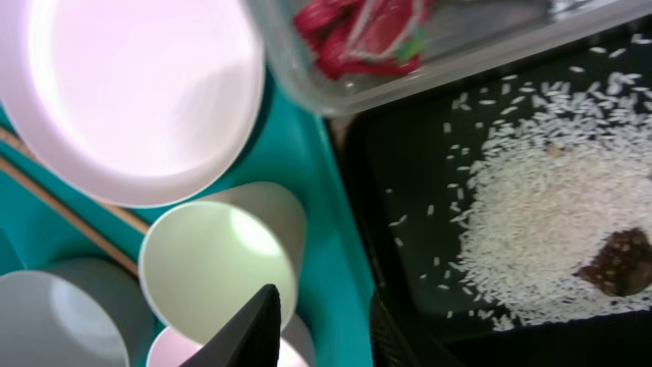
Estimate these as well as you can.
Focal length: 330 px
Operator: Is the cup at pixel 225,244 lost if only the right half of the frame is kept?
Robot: yes
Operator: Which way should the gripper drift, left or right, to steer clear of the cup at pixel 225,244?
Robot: right
